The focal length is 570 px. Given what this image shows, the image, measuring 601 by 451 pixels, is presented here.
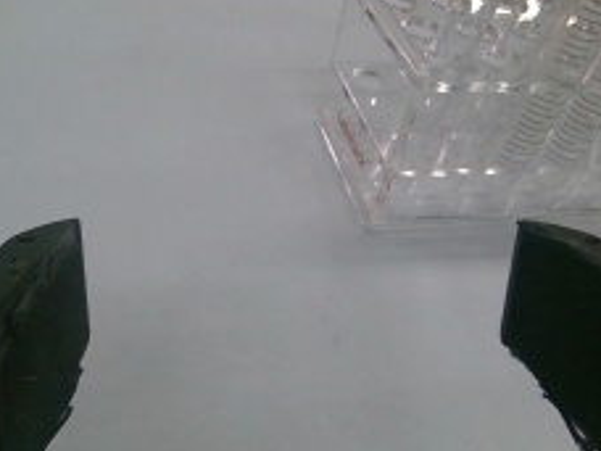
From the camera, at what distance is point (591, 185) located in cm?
26.9

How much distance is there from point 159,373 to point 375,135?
127 millimetres

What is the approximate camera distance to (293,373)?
19.0 centimetres

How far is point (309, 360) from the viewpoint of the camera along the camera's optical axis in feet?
0.639

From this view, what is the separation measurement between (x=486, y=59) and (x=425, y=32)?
0.025m

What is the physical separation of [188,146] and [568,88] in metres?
0.156

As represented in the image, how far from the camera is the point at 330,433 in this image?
17.7 cm

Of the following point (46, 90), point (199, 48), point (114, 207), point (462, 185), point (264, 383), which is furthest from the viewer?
point (199, 48)

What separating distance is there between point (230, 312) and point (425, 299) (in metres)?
0.075

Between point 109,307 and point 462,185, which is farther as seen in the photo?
point 462,185

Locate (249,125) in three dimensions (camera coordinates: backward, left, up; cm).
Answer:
(-28.3, 2.6, 4.9)

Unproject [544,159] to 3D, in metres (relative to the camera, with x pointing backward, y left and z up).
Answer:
(-0.249, -0.100, 0.027)

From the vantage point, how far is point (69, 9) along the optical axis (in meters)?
0.337

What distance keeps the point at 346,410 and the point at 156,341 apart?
6.6 cm

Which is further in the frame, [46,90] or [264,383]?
[46,90]

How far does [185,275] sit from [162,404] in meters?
0.053

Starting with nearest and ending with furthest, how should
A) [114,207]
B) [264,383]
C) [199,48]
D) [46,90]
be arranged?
[264,383]
[114,207]
[46,90]
[199,48]

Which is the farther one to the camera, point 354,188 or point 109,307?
point 354,188

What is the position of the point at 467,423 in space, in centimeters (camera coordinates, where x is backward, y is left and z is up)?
(-18.9, -5.3, -6.4)

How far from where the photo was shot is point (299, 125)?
11.41 inches

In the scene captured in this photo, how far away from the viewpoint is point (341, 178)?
0.266m

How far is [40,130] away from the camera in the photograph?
0.836 feet

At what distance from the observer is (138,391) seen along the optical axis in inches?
6.86
